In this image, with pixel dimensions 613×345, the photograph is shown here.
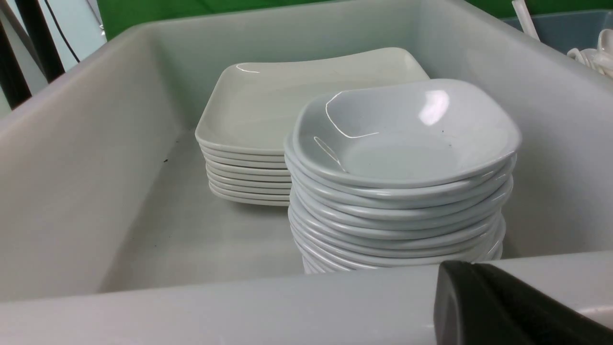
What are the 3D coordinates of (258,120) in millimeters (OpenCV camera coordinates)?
(-51, -59, 447)

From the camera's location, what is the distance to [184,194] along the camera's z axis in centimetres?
46.1

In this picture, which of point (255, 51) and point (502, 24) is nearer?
point (502, 24)

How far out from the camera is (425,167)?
0.854 ft

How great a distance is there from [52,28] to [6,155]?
2.963 ft

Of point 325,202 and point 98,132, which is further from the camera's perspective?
point 98,132

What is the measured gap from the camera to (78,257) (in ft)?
1.094

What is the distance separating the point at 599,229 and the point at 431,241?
0.363 feet

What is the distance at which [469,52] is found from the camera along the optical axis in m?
0.423

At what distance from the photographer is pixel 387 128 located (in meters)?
0.298

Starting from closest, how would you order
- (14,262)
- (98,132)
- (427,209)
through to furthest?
(427,209) → (14,262) → (98,132)

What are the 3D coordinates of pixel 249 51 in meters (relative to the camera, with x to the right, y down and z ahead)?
(-0.077, -0.164, 0.565)

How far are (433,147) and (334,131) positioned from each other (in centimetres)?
6.5

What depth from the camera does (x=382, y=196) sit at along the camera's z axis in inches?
8.21

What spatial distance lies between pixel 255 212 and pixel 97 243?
0.138 meters

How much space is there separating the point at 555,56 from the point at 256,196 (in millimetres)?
259

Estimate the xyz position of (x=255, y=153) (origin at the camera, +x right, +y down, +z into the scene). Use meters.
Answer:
(-0.044, -0.021, 0.362)

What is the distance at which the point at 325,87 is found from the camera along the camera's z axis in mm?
505

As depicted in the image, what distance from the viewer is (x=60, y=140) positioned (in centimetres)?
33.5

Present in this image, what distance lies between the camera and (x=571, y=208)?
0.905ft

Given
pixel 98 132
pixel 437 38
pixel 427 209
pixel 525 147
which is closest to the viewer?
pixel 427 209

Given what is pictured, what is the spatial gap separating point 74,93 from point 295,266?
9.23 inches

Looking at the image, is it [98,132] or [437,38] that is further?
[437,38]
